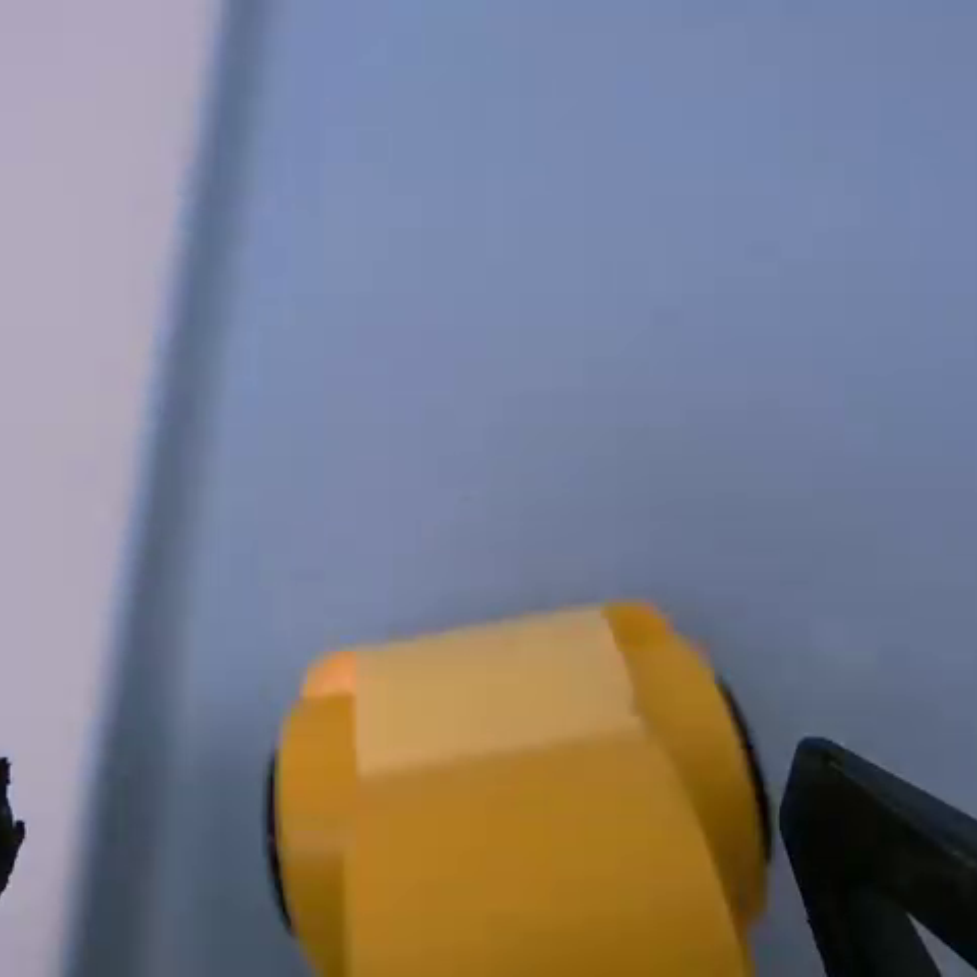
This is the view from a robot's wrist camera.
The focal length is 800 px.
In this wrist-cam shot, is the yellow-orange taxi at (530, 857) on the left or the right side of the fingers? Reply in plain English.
Measured against the claw, the yellow-orange taxi at (530, 857) lies right.

